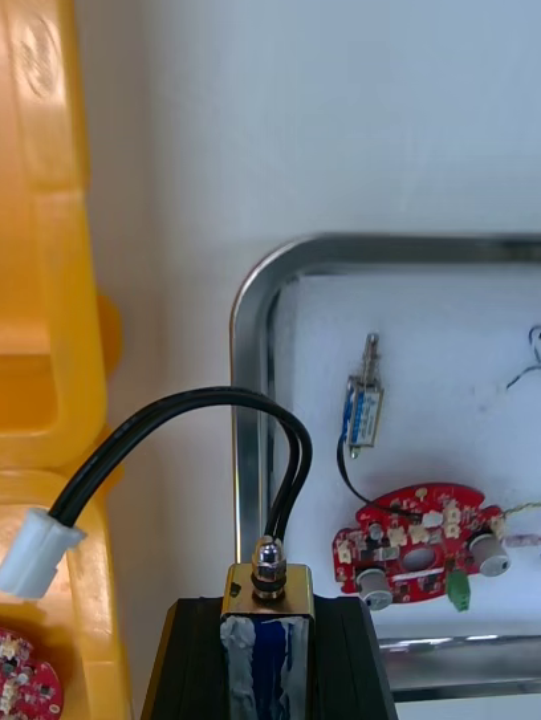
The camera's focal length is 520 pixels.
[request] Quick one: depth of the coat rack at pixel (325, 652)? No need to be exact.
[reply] I don't see any coat rack in this image.
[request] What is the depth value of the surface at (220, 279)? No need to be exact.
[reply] around 0.23 metres
